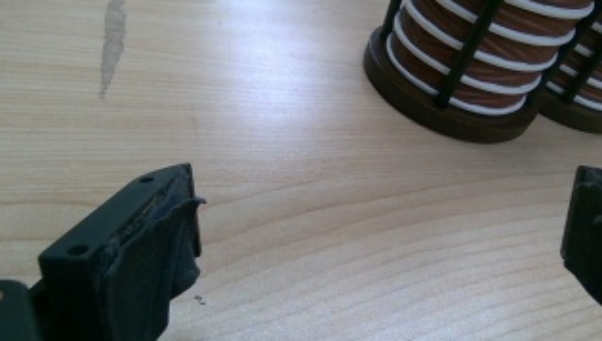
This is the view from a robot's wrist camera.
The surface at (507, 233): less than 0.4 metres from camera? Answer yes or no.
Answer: yes
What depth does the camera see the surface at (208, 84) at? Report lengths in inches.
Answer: 7.9 inches
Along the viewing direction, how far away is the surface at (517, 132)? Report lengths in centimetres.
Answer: 21.8 centimetres
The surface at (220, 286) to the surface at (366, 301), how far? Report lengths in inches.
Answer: 1.9 inches
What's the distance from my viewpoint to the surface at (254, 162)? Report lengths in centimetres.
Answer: 17.1 centimetres
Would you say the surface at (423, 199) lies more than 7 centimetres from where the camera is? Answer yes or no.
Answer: yes
